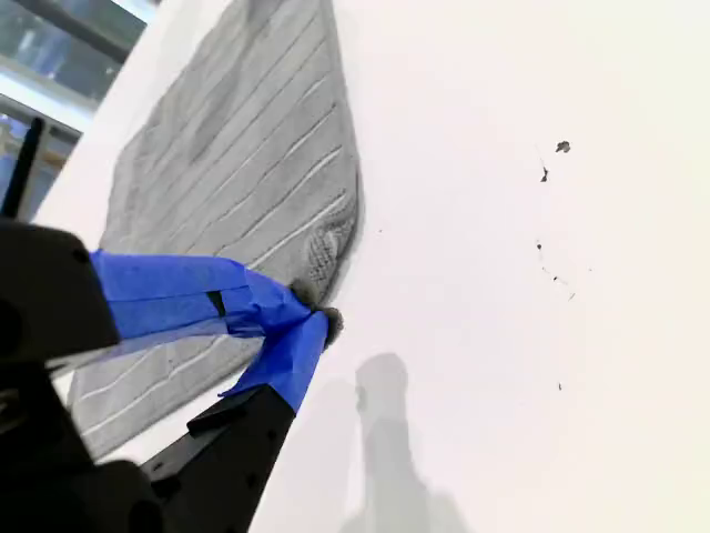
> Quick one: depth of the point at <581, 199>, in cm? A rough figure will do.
13 cm
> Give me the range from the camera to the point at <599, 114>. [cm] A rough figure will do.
13 cm
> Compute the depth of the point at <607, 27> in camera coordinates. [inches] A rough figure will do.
6 in
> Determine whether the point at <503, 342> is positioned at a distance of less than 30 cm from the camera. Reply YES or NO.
YES
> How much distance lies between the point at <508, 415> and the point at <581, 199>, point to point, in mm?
58 mm
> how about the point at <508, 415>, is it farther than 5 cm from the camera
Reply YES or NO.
YES
